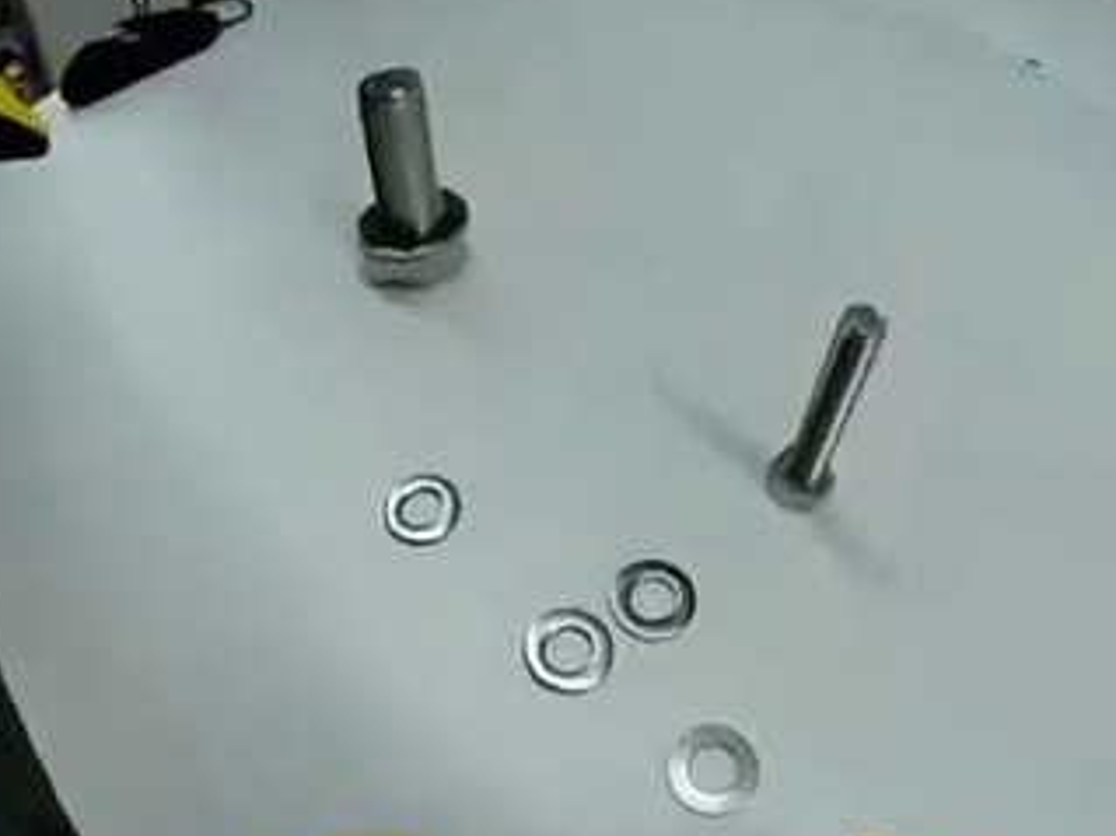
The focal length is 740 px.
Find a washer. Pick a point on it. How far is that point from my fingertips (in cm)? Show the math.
Where the fingertips would meet: pixel (668, 831), depth ≈ 12.8 cm
Washer: pixel (564, 624), depth ≈ 16.7 cm
Forward = object depth - fingertip depth = 16.7 - 12.8 = 3.9 cm
Right of the fingertips ≈ -2.1 cm
Down from the fingertips ≈ -3.4 cm
Straight-line distance = √(forward² + right² + down²) = √(3.9² + (-2.1)² + (-3.4)²) = 5.6 cm
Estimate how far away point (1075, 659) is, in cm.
16.3
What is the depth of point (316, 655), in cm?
16.2
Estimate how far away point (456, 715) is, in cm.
15.6
